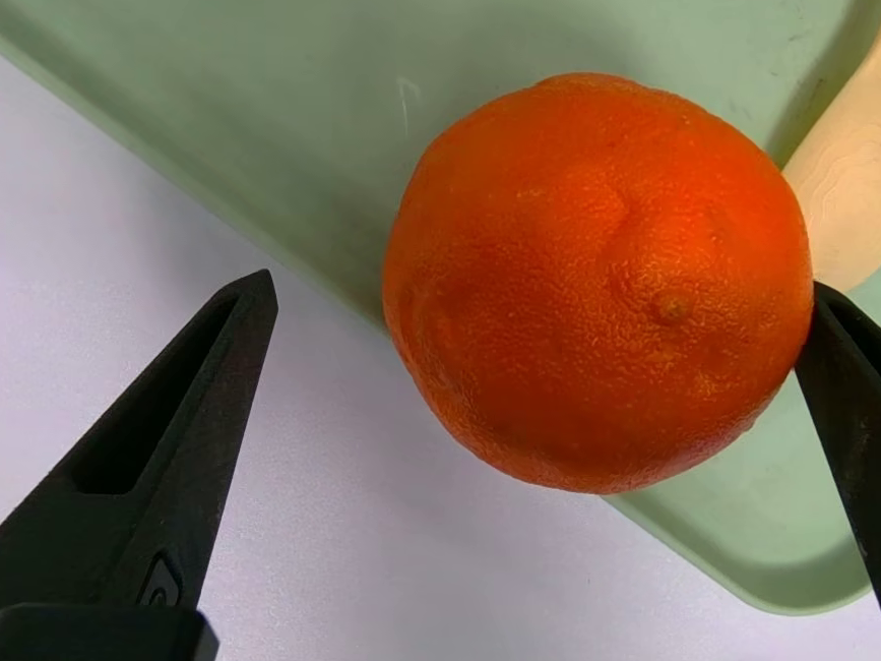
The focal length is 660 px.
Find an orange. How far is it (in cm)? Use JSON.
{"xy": [599, 286], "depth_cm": 8.5}
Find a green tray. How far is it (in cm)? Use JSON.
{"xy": [273, 69], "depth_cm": 14.4}
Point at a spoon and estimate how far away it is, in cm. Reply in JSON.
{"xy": [856, 166], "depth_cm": 15.7}
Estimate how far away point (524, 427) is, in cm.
9.9
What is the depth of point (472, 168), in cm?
9.1
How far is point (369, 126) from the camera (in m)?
0.15
